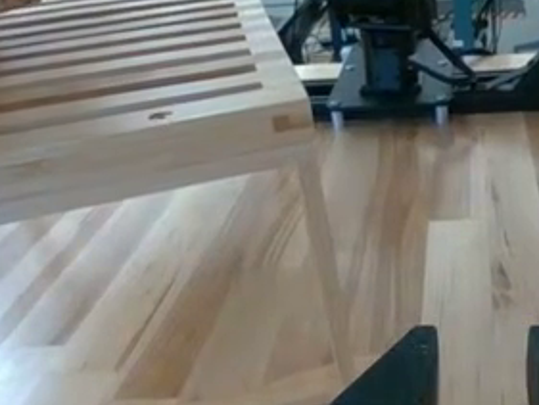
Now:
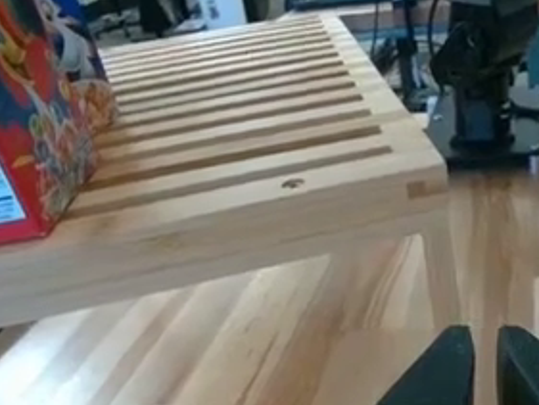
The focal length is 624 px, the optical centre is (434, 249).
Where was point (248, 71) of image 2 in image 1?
[139, 10]
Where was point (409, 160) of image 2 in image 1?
[276, 95]
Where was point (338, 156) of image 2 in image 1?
[209, 91]
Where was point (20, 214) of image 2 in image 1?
out of view
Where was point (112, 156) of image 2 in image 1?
out of view
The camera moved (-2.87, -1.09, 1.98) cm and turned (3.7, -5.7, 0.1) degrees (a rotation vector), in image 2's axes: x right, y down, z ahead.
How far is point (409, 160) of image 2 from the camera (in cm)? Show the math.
Same point in image 1: (276, 95)
Lens distortion: small
Without the rotation = (276, 95) rotated by (-3.7, 5.7, -0.1) degrees = (342, 140)
Shift in x = 342 - 409 = -67 px
Pixels from centre = 342 - 434 = -92 px
Depth = (focal length × move right - pixels from centre × move ahead) / shift = (624 × (-2.87) - (-92) × 1.98) / (-67) = (-1790.88 - (-182.16)) / (-67) = -1608.72 / (-67) = 24.0 cm
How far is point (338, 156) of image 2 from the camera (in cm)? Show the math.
Same point in image 1: (209, 91)
Lens distortion: small
Without the rotation = (209, 91) rotated by (-3.7, 5.7, -0.1) degrees = (279, 138)
Shift in x = 279 - 338 = -59 px
Pixels from centre = 279 - 434 = -155 px
Depth = (focal length × move right - pixels from centre × move ahead) / shift = (624 × (-2.87) - (-155) × 1.98) / (-59) = (-1790.88 - (-306.9)) / (-59) = -1483.98 / (-59) = 25.2 cm
